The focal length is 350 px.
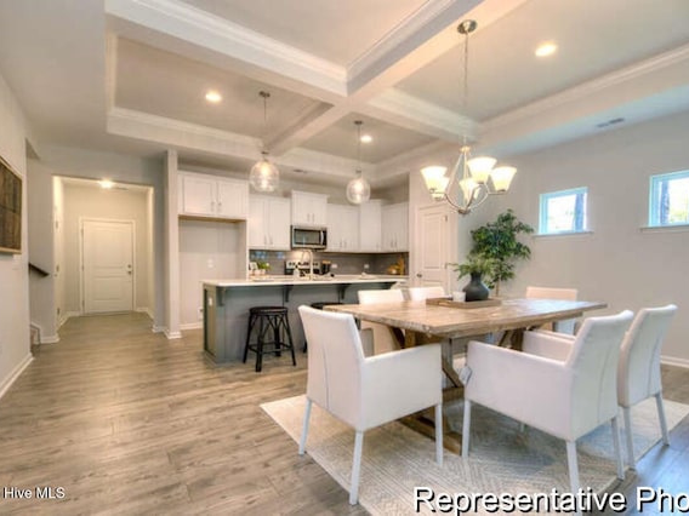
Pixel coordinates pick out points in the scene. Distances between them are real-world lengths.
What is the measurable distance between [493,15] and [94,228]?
836cm

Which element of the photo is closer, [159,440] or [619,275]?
[159,440]

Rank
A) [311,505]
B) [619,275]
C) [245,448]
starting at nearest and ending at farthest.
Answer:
[311,505]
[245,448]
[619,275]

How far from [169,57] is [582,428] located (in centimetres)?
407

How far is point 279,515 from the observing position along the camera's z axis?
61.3 inches

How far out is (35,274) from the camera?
4765 millimetres

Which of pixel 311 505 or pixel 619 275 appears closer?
pixel 311 505

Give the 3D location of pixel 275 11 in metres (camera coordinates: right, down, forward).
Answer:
(-0.52, -1.86, 2.59)

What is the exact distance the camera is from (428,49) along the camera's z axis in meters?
2.70

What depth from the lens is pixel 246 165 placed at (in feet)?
18.6

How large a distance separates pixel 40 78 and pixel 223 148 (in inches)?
88.3

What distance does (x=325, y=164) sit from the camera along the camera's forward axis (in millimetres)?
6091

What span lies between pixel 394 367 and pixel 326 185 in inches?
227

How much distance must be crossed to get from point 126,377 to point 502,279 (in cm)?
493

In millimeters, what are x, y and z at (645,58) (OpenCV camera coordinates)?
(2803, -1858, 3233)

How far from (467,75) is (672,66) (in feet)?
5.84

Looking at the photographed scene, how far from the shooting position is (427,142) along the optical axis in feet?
18.0

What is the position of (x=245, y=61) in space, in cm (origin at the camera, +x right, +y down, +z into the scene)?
(-82, -164, 286)

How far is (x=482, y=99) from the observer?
407 centimetres

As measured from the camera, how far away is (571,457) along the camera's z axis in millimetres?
1567

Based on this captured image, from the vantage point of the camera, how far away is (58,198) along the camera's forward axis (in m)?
6.20

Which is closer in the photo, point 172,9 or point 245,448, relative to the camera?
point 245,448

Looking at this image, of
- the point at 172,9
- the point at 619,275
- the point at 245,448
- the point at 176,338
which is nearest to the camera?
the point at 245,448
